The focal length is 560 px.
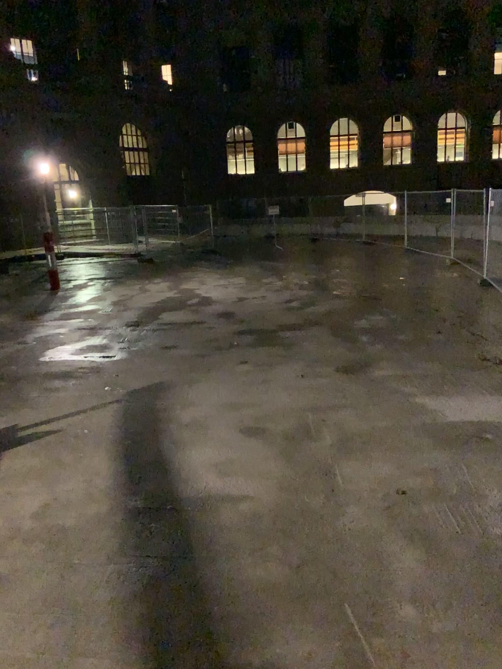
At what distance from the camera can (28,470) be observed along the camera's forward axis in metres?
4.36

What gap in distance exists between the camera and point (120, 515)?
12.2 feet

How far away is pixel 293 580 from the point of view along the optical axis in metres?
3.05

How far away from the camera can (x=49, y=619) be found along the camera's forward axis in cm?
288

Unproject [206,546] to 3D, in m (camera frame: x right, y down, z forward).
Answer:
(-0.26, 1.32, 3.36)

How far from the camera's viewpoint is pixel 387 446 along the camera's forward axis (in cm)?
443

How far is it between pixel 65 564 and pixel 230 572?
0.98m

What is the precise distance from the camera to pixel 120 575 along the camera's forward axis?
124 inches

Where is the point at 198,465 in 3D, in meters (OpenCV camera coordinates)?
(-0.40, 1.07, 4.30)

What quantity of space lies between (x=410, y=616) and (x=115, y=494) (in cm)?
214

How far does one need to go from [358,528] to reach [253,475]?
936 mm

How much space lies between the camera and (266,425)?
16.3ft

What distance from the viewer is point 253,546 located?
3.33 m

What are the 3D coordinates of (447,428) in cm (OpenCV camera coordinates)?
(166, 85, 467)

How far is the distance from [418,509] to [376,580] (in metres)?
0.73

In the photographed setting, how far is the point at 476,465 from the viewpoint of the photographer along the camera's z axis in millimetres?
4078
